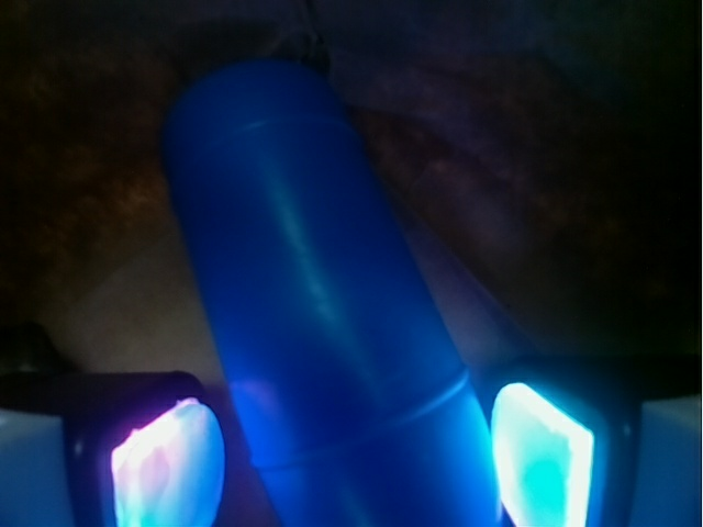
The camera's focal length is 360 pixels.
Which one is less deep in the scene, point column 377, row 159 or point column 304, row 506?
point column 304, row 506
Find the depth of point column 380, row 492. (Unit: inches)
2.4 inches
